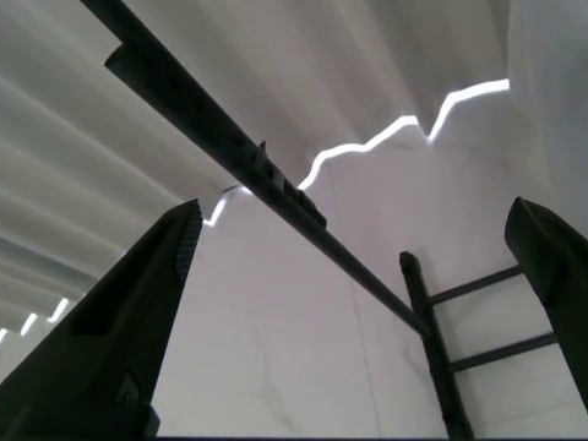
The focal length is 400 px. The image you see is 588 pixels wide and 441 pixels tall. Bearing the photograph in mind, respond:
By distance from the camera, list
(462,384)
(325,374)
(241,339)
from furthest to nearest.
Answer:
(241,339) > (325,374) > (462,384)

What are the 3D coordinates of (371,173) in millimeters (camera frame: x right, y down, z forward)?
(223, -134, 1117)

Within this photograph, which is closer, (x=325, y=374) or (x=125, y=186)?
(x=325, y=374)

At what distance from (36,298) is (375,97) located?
4.838 ft

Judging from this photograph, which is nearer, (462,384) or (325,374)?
(462,384)

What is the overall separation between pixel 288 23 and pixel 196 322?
854 mm

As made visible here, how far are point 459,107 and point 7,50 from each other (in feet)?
3.603

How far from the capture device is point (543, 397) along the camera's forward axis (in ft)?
2.110

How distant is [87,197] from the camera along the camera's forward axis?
1247 millimetres

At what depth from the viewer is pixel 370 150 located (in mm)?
1167

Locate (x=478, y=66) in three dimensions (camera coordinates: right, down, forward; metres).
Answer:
(0.481, -0.401, 0.998)

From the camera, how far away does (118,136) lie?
110.8 centimetres

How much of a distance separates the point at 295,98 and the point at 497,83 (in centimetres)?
53.8

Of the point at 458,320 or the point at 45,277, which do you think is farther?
the point at 45,277

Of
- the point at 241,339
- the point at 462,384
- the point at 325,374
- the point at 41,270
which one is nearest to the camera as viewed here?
the point at 462,384

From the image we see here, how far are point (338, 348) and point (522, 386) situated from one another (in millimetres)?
378

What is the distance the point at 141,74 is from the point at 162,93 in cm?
2.1

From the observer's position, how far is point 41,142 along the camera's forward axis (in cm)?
109.3

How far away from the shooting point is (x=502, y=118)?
95.9cm

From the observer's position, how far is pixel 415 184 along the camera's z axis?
3.319ft

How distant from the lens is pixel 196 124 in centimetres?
35.2

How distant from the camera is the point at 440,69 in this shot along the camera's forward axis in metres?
1.006

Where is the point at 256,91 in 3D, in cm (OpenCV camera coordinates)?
(-9.4, -33.3, 103.1)
